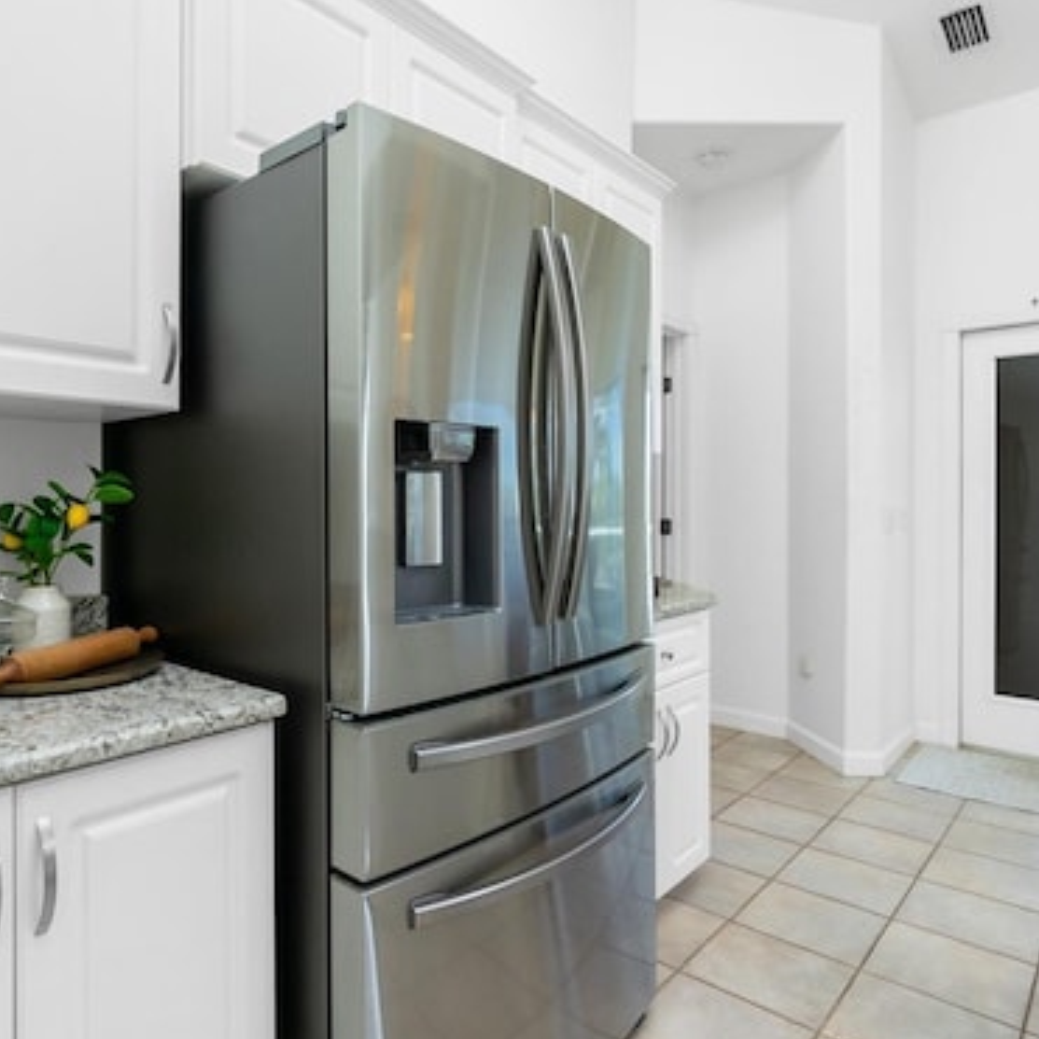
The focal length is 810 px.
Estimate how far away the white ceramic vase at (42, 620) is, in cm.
149.6
